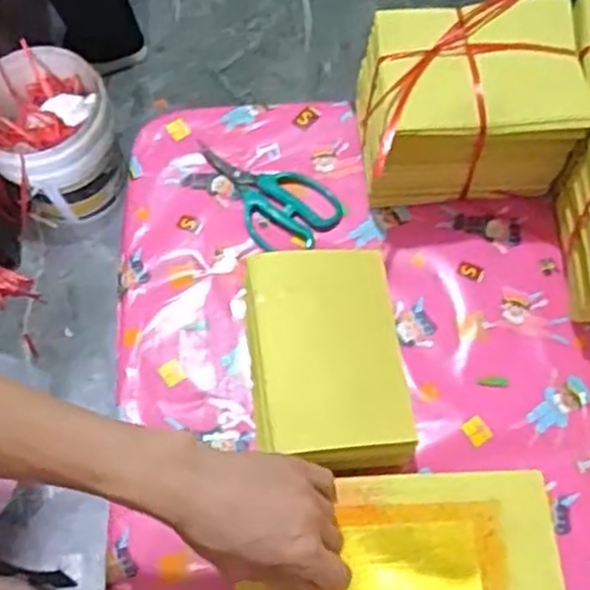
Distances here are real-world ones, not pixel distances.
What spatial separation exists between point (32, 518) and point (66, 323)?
0.37 m

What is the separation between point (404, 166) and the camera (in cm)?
61.2

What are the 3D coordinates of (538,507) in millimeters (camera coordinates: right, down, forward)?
(177, 154, 535)

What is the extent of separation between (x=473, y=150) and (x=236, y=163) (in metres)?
0.22

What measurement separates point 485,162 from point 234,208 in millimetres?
226

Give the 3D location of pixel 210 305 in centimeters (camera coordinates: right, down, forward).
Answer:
(-7.5, 1.0, 64.7)

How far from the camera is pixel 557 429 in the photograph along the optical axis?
60.1 cm

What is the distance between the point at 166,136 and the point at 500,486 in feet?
1.43

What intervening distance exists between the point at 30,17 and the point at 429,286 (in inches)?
53.45

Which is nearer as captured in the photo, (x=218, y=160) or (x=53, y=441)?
(x=53, y=441)

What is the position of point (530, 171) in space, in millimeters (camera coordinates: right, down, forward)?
(200, -105, 630)

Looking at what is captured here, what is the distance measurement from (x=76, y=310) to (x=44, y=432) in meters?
1.11

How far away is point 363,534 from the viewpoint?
0.53 meters

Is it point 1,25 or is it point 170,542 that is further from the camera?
point 1,25

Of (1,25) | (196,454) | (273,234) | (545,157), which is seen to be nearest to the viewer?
(196,454)

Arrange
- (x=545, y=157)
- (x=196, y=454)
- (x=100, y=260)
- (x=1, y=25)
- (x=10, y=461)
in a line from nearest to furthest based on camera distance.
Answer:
(x=10, y=461) → (x=196, y=454) → (x=545, y=157) → (x=100, y=260) → (x=1, y=25)

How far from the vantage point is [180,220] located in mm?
674

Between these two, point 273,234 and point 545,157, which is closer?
point 545,157

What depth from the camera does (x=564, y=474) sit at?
58.5 cm

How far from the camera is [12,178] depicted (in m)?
1.33

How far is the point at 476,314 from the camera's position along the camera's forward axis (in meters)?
0.64

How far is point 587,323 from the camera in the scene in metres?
0.63

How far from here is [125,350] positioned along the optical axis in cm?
63.5
